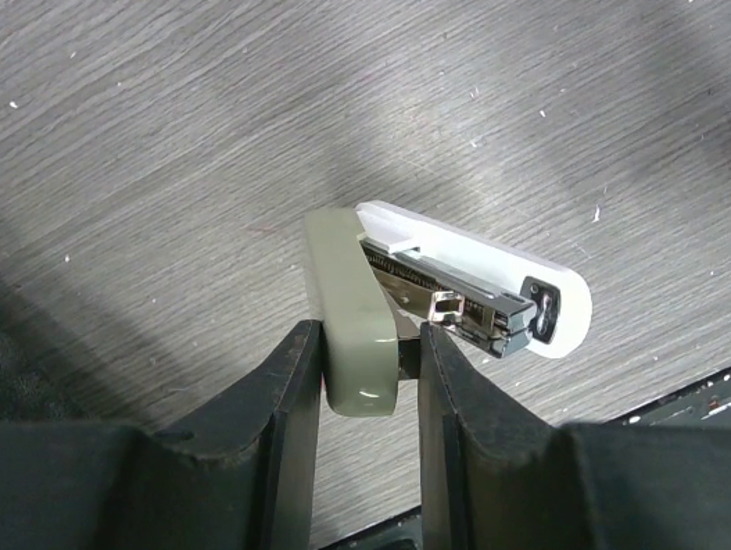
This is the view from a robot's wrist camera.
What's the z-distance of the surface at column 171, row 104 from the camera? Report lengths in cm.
24.5
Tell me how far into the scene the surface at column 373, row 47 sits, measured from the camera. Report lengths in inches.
9.4
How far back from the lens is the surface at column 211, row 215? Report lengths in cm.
26.2
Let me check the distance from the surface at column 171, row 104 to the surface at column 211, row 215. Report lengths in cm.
5.3
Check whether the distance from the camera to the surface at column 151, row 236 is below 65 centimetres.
yes
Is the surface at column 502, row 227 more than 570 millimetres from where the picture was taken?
no
